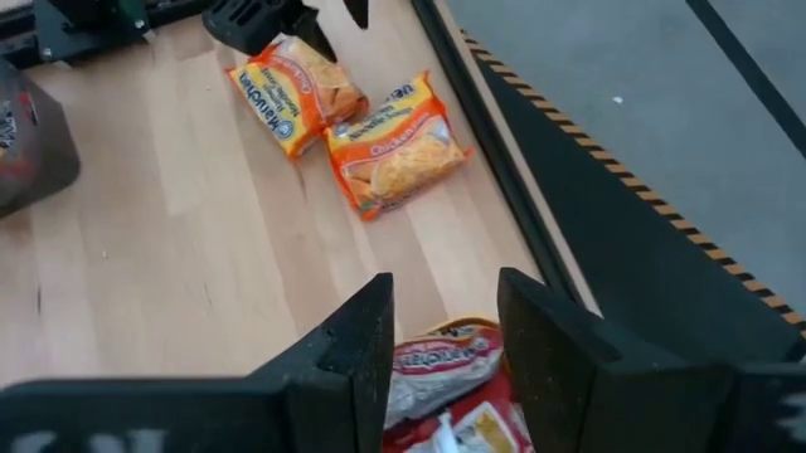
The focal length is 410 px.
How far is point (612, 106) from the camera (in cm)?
137.5
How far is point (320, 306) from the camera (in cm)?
40.2
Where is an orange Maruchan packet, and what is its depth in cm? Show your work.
Pixel: (396, 151)
Edge pixels: (339, 181), (446, 118)
Span in pixels = √((446 - 339)² + (181 - 118)²) = 124 px
Actual span ≈ 12.6 cm
Depth = focal length × actual span / span in pixels = 410 × 12.6 / 124 = 41.7 cm
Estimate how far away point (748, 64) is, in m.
1.42
